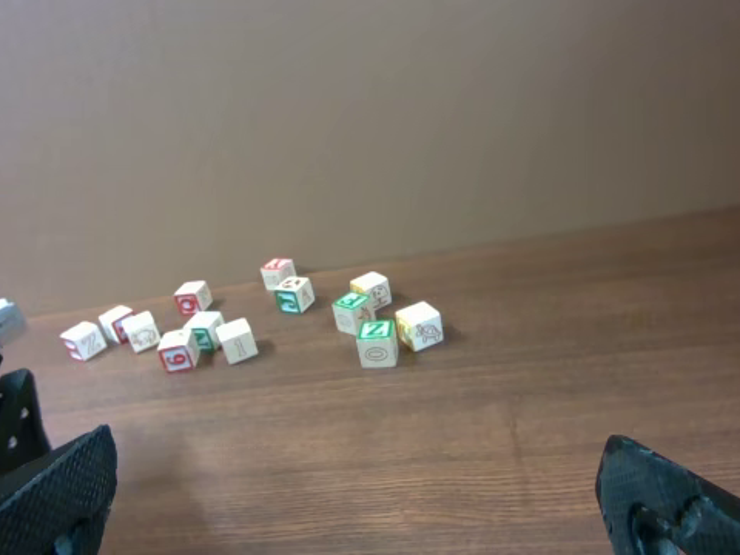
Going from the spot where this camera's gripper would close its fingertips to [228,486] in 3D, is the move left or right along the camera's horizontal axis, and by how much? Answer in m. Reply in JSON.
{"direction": "left", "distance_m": 0.095}

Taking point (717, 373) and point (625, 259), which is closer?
point (717, 373)

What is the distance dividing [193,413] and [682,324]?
41.3 centimetres

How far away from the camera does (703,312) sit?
1.386 ft

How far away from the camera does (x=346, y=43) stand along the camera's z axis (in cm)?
52.5

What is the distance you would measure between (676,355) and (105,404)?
1.594ft

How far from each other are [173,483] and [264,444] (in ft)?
0.22

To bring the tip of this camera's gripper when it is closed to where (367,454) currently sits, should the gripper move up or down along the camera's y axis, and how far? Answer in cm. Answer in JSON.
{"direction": "down", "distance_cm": 8.8}

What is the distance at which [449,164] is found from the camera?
581 millimetres

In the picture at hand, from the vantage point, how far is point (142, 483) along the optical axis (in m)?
0.36

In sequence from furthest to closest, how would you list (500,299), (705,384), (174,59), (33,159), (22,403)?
(33,159), (174,59), (500,299), (705,384), (22,403)

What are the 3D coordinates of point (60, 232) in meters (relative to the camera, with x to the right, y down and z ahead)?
(-0.397, -0.058, 0.629)

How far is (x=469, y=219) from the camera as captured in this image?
611mm

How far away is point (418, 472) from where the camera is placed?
32.5 centimetres

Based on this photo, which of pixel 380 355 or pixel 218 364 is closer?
pixel 380 355

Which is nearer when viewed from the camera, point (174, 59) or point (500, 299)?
point (500, 299)

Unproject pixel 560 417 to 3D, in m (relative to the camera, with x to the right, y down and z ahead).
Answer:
(0.131, 0.096, 0.346)

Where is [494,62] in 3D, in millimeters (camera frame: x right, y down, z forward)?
(131, -228, 531)

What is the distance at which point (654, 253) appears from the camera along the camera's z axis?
1.727 ft

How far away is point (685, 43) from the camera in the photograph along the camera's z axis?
0.52m

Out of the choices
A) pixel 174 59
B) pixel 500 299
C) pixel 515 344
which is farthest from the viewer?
pixel 174 59

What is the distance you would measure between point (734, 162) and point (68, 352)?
790mm

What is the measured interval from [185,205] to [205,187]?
0.121 ft

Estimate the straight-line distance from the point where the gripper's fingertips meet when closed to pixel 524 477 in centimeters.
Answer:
25.0

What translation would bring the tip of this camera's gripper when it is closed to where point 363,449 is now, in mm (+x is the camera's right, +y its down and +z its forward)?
(-2, 86, 256)

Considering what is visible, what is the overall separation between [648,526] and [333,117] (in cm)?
53.3

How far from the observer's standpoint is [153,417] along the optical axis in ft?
1.40
